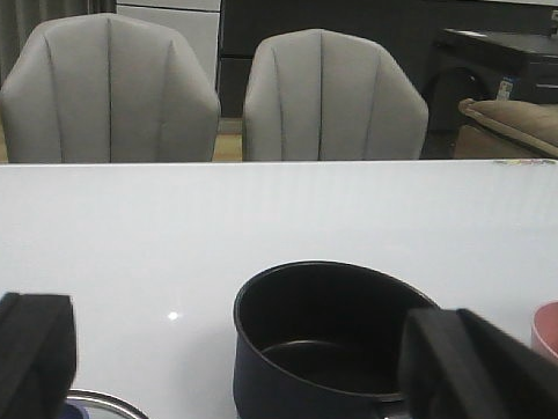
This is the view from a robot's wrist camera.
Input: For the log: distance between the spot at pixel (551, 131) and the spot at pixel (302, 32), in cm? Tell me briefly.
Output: Roughly 75cm in a straight line.
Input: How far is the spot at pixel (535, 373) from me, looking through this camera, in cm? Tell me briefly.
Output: Around 8cm.
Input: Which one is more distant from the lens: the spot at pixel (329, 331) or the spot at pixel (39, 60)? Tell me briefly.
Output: The spot at pixel (39, 60) lies farther out.
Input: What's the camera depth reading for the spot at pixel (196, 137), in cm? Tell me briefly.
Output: Somewhere near 131cm.
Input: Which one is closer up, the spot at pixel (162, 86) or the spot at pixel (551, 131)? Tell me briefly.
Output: The spot at pixel (162, 86) is closest.
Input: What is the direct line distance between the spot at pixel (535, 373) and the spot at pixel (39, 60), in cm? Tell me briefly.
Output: Around 130cm.
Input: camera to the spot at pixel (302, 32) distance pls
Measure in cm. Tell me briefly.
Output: 146cm from the camera.
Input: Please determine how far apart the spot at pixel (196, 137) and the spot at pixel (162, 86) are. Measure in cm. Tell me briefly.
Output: About 14cm, straight-line.
